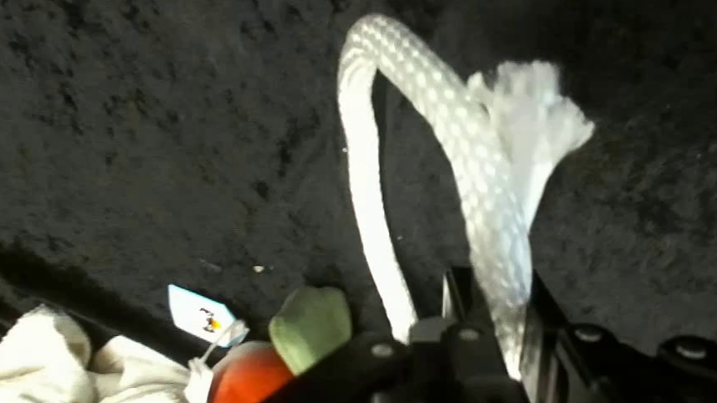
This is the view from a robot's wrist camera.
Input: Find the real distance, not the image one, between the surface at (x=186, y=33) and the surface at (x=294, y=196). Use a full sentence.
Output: The surface at (x=186, y=33) and the surface at (x=294, y=196) are 9.1 centimetres apart.
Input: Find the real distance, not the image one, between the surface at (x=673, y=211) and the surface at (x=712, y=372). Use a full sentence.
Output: The surface at (x=673, y=211) and the surface at (x=712, y=372) are 17.2 centimetres apart.
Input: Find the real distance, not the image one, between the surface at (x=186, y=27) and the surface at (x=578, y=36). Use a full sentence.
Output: The surface at (x=186, y=27) and the surface at (x=578, y=36) are 17.1 centimetres apart.
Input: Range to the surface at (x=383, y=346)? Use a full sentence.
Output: In this image, the depth of the surface at (x=383, y=346) is roughly 11.9 centimetres.
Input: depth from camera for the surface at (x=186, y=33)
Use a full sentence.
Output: The camera sees the surface at (x=186, y=33) at a depth of 28.7 centimetres.
